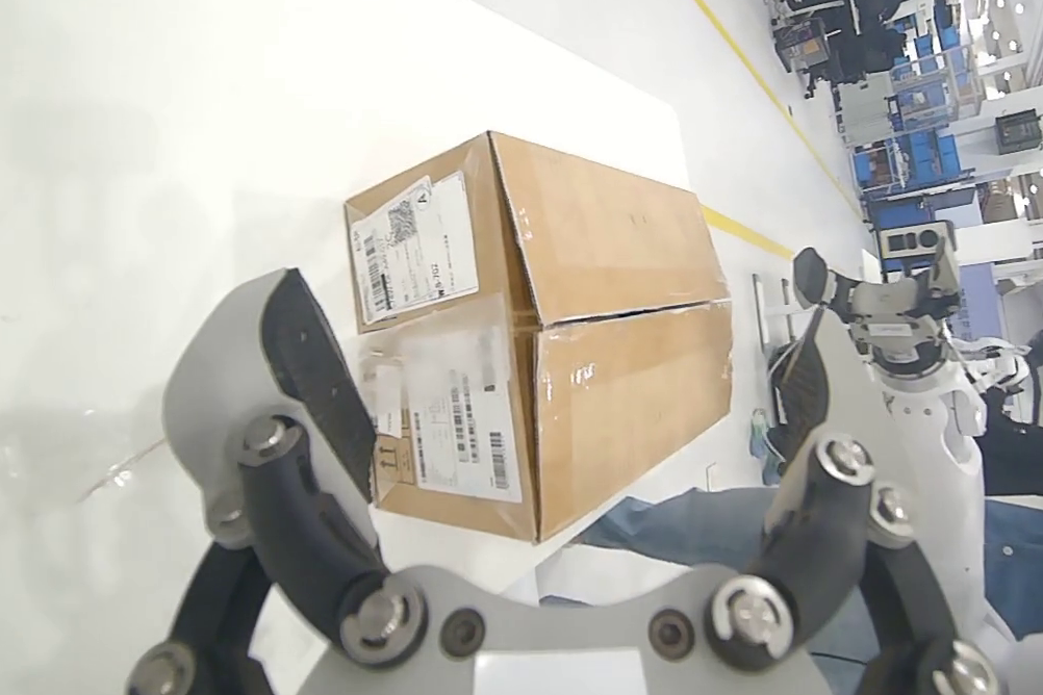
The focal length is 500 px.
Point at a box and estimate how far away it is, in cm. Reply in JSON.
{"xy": [544, 315], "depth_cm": 27.5}
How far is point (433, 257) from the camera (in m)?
0.318
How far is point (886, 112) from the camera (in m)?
6.257
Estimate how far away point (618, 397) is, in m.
0.329
